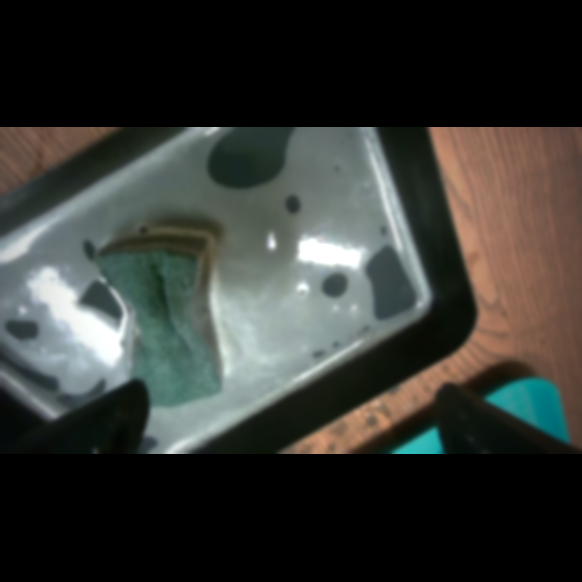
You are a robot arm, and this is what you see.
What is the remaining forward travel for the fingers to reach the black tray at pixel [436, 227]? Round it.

about 4 in

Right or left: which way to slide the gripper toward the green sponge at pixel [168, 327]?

left

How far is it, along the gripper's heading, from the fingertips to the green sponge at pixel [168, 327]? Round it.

about 2 in

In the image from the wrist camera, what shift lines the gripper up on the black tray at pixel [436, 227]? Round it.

right: 3 in and up: 1 in

